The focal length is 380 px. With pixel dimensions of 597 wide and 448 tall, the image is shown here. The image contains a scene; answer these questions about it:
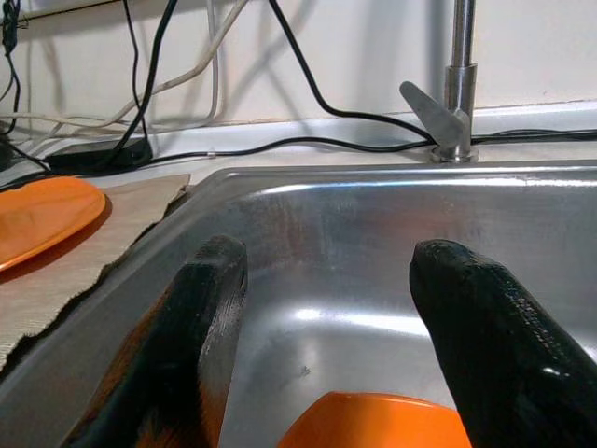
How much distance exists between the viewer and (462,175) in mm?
347

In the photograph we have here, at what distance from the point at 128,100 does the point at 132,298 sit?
1.122ft

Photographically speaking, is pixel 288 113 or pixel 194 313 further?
pixel 288 113

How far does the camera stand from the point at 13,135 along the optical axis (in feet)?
1.99

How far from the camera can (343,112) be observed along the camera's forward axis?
37.9 centimetres

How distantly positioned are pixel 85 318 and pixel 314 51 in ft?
1.17

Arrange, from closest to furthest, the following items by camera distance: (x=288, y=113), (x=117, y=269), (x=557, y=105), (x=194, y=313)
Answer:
1. (x=194, y=313)
2. (x=117, y=269)
3. (x=557, y=105)
4. (x=288, y=113)

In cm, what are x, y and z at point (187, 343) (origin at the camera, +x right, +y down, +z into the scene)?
(-1.8, 2.1, 6.0)

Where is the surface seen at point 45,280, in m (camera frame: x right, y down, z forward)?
(-0.181, 0.046, 0.265)

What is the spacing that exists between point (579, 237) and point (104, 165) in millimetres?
549

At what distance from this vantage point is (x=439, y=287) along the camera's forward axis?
0.09 meters

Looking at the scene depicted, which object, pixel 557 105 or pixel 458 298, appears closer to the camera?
pixel 458 298

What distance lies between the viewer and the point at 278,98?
0.47m

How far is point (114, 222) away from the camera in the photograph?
33.6 cm

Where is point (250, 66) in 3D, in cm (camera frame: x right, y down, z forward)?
(-5.8, -18.7, 46.0)

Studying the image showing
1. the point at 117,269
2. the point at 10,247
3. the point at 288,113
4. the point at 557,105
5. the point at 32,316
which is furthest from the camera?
the point at 288,113

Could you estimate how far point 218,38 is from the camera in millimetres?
380

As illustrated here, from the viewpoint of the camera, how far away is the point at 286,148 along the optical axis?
0.48 metres

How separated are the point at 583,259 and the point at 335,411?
25.8 centimetres

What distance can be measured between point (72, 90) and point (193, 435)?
2.017 feet

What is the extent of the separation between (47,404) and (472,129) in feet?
1.45

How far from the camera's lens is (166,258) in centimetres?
32.2

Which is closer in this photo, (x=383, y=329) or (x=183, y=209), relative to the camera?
(x=183, y=209)
